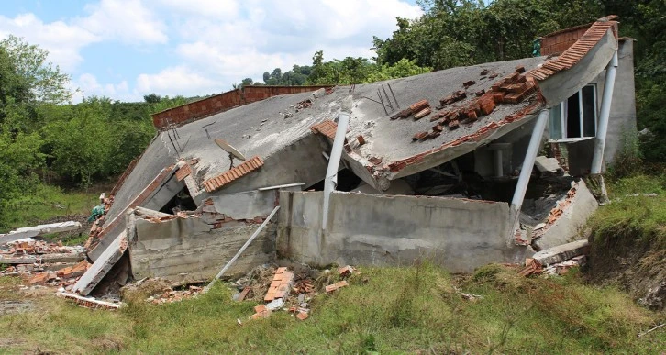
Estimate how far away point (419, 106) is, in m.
10.977
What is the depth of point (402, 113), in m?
11.148
